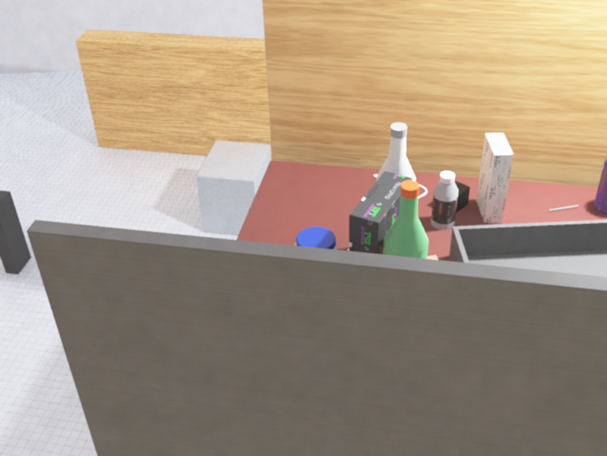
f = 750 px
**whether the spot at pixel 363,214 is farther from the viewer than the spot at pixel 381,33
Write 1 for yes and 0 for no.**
0

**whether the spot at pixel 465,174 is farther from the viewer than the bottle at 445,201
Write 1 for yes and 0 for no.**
1

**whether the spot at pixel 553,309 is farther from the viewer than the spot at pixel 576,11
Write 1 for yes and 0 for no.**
0

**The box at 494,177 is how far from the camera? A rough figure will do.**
5 ft

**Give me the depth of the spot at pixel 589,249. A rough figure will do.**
5 ft

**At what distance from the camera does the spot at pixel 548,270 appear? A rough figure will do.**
5 ft

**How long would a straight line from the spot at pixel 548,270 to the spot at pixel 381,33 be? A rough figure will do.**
2 ft

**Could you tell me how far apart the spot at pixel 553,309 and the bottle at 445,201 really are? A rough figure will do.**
3 ft

